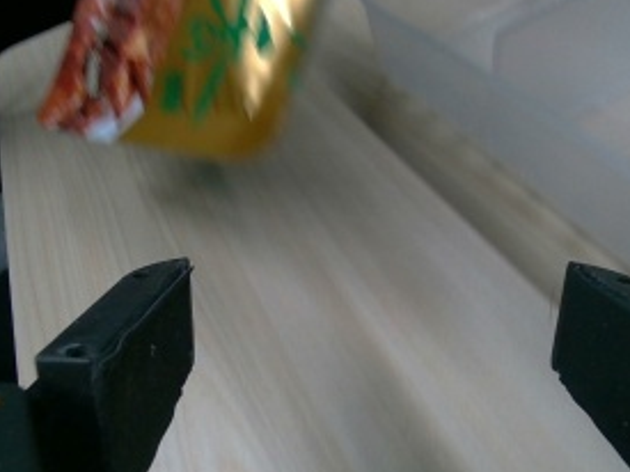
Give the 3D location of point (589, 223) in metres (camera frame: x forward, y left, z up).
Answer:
(0.183, -0.102, 0.005)

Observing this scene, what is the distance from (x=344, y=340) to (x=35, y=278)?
0.530 feet

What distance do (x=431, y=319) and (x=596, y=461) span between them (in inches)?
2.64

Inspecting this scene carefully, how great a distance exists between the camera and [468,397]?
162 mm

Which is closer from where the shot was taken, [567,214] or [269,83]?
[269,83]

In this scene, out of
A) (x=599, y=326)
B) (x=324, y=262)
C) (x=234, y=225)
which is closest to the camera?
(x=599, y=326)

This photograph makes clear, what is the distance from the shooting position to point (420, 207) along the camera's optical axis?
0.721 ft

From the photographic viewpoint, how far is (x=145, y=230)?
9.90 inches

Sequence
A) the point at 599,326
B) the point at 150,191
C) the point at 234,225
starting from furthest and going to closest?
the point at 150,191, the point at 234,225, the point at 599,326

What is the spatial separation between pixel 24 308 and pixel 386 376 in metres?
0.17

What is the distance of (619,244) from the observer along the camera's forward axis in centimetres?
17.2

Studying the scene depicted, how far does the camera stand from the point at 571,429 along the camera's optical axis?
0.15 m

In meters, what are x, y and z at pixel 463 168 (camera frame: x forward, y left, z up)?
(0.229, -0.069, 0.031)

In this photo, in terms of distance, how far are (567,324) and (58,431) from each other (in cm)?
8.5

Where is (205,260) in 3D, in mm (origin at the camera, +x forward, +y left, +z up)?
(228, 50, -11)

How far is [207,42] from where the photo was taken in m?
0.16

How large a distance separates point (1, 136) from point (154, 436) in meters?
0.35

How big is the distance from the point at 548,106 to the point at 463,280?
98mm

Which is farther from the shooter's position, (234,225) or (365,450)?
(234,225)

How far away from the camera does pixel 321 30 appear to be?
342 millimetres

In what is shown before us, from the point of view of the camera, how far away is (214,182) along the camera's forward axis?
0.864ft

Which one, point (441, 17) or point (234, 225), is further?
point (441, 17)

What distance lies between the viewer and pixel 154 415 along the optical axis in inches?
3.06
